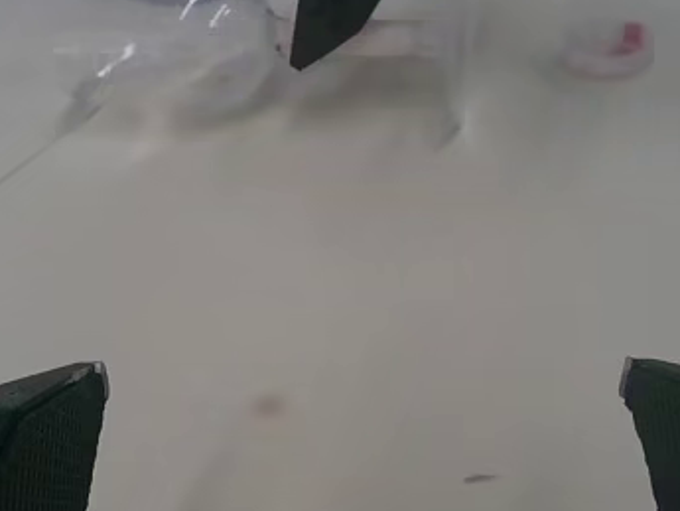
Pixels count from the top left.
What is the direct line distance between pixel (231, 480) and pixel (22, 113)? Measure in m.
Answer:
0.262 m
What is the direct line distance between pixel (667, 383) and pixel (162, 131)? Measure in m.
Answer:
0.293 m
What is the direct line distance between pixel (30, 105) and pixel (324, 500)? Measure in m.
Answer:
0.288 m
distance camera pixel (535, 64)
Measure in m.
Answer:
0.378 m
